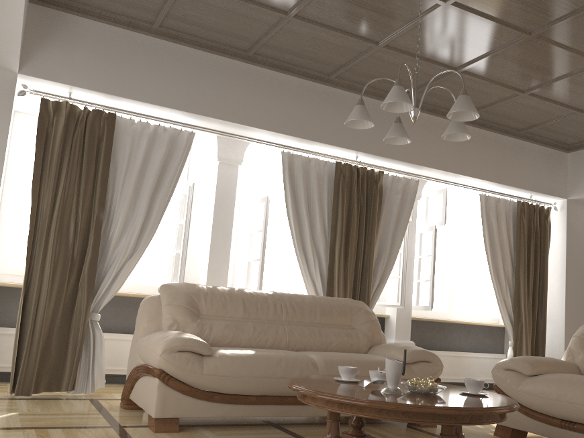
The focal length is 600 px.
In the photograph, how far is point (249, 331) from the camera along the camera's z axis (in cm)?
424

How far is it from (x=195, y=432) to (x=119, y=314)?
219cm

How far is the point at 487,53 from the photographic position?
4.73 m

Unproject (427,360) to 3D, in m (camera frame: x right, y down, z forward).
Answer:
(0.99, 1.03, 4.28)

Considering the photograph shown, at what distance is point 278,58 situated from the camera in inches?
204

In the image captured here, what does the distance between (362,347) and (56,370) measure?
7.59 feet

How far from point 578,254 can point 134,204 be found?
5.05 meters

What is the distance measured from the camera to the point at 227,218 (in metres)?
5.56

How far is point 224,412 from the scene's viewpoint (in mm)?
3596

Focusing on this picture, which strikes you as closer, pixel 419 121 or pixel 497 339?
pixel 419 121

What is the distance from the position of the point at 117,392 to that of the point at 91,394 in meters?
0.22

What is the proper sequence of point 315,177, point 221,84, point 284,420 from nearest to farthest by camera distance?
point 284,420, point 221,84, point 315,177

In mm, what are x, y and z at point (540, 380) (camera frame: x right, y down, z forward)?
(1621, 1054, 3811)

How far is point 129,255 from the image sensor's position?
4808 millimetres

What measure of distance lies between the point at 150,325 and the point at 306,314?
3.88 ft

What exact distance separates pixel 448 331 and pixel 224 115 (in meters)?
3.83

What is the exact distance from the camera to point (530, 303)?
6.50 metres

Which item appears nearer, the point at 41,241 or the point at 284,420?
the point at 284,420

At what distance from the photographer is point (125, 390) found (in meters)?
4.08

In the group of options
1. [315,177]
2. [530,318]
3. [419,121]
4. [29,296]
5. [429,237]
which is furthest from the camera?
[429,237]

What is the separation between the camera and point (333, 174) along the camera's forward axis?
18.7 ft

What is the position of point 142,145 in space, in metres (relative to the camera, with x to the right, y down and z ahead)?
(-1.22, -0.60, 4.92)

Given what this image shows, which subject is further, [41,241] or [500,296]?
[500,296]
